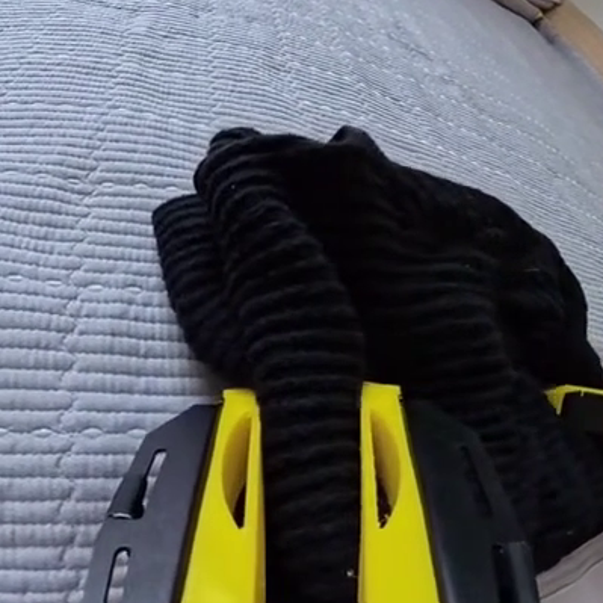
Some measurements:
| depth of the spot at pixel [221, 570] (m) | 0.064 |
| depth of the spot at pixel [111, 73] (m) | 0.253 |
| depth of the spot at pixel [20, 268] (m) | 0.161 |
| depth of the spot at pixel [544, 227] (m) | 0.393 |
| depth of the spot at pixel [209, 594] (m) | 0.060 |
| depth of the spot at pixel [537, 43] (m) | 1.056 |
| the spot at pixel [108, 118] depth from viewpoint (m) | 0.228 |
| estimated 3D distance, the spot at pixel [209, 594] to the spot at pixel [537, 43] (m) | 1.492 |
